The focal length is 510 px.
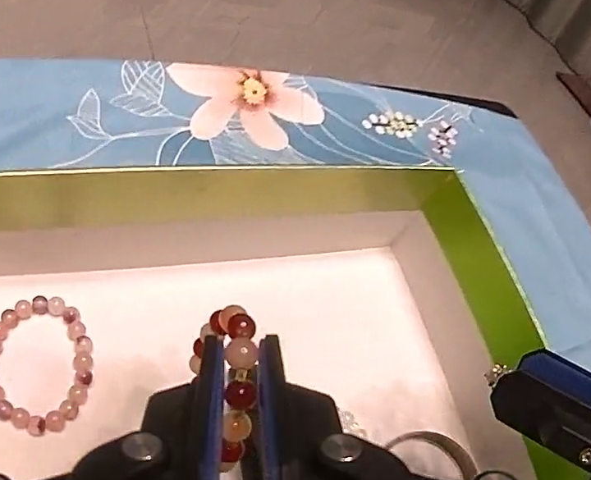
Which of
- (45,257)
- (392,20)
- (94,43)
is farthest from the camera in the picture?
(392,20)

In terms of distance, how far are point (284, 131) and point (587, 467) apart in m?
0.274

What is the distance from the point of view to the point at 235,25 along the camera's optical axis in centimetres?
121.1

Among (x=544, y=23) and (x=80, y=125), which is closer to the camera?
(x=80, y=125)

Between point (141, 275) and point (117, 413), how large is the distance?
0.068 m

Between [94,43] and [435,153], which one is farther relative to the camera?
[94,43]

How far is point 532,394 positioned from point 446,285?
0.124 metres

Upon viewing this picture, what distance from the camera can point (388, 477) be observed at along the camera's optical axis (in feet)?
0.239

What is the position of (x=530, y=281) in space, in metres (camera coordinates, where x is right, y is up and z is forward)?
(0.173, -0.031, 0.342)

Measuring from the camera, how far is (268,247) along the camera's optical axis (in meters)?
0.253

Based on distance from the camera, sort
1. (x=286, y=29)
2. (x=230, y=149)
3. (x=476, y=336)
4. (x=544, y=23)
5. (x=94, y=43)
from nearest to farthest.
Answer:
(x=476, y=336)
(x=230, y=149)
(x=94, y=43)
(x=286, y=29)
(x=544, y=23)

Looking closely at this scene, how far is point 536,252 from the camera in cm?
36.4

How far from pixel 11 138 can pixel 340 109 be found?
23.1cm

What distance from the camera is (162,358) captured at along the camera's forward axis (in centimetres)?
21.3

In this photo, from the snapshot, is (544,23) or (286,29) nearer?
(286,29)

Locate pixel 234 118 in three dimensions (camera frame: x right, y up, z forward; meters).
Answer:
(-0.039, 0.080, 0.323)

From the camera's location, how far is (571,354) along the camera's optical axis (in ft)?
1.034

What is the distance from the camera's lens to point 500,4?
2220 mm

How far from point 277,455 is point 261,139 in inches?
10.35

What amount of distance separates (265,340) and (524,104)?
1.746 meters

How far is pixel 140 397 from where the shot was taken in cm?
19.9

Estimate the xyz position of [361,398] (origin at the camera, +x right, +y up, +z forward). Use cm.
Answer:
(3.3, -7.7, 23.8)

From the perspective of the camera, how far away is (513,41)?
194.1 centimetres
